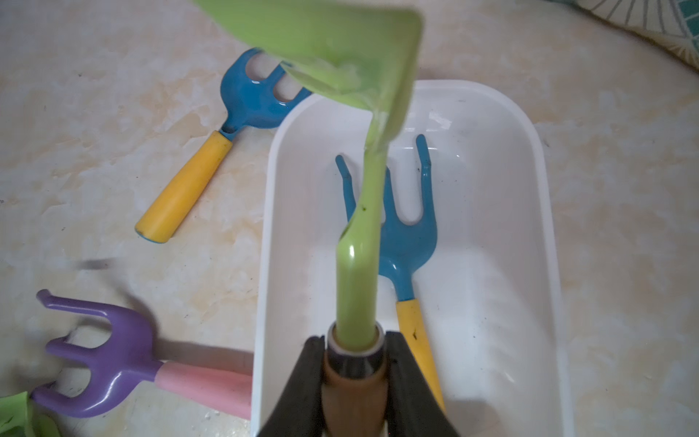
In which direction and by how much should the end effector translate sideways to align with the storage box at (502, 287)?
Right: 11 cm
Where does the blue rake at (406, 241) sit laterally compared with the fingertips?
Right: 4 cm
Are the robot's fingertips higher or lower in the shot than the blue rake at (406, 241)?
Lower
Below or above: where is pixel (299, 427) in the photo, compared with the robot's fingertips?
Below
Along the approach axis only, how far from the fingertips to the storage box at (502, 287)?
About 7 cm
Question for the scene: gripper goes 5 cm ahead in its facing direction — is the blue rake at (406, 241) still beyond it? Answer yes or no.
Yes
